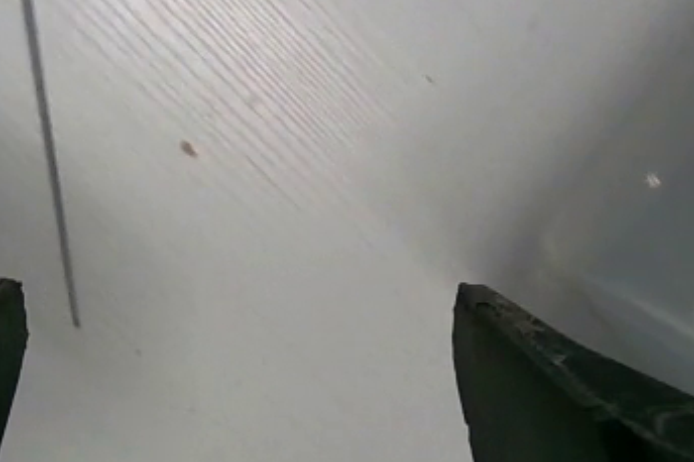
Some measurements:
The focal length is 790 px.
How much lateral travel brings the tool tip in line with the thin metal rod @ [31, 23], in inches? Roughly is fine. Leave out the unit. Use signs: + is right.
-3

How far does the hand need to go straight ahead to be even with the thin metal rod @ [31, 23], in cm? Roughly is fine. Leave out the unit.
13

